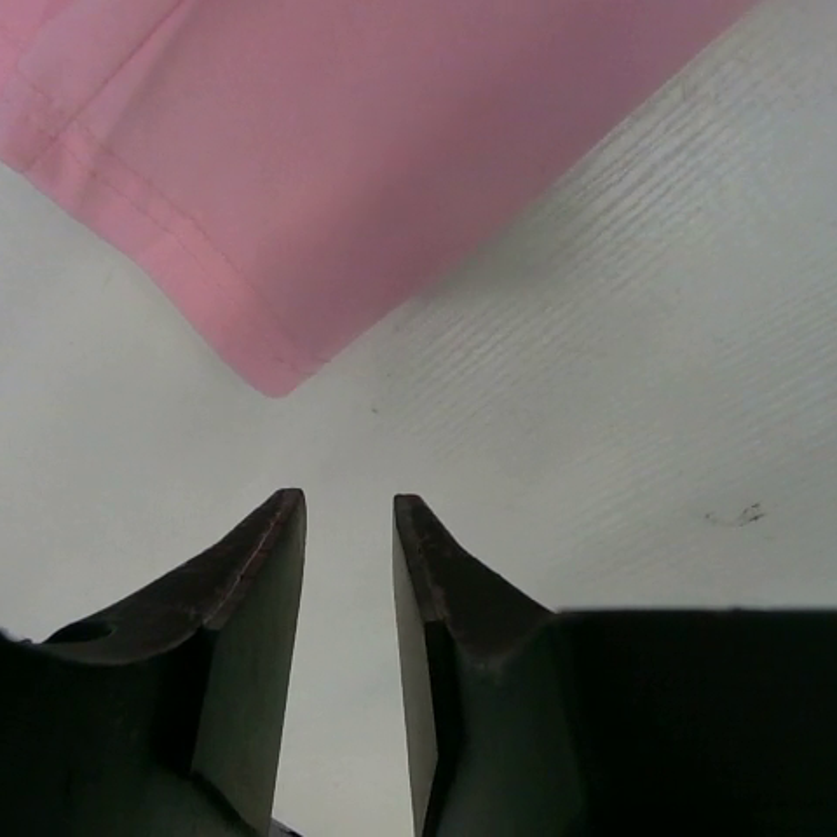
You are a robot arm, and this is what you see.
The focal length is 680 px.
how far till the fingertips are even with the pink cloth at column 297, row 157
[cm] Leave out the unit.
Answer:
7.7
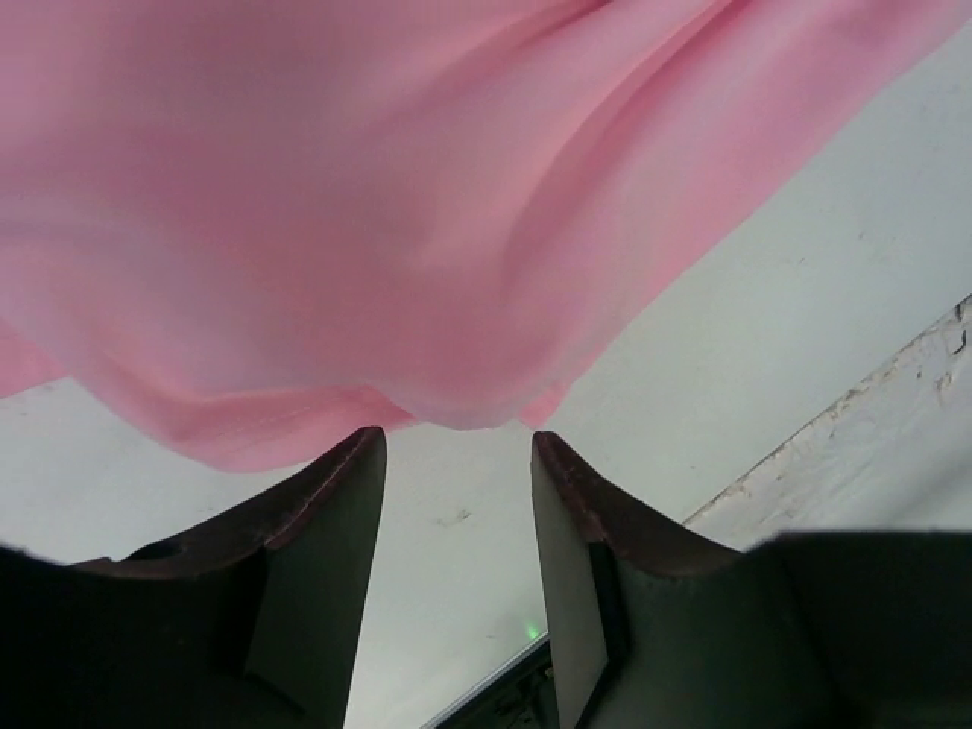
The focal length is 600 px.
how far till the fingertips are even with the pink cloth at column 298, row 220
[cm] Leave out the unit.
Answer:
7.8
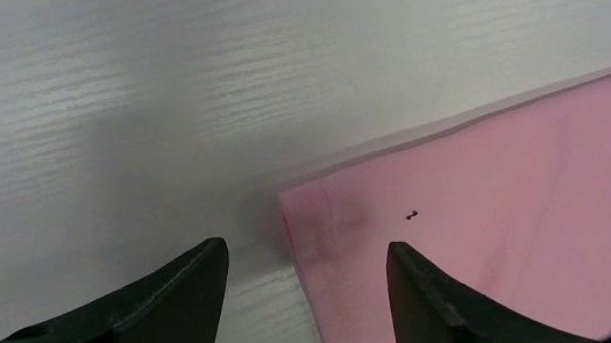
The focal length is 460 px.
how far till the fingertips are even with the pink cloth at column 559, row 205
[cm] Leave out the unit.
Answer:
4.9
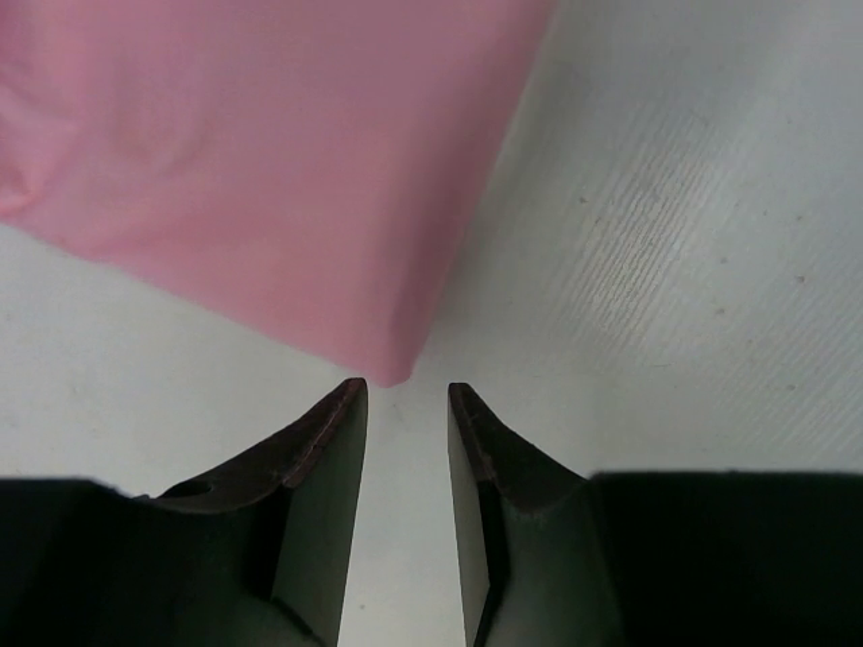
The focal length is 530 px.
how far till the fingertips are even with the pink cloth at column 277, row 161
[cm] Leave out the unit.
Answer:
7.0
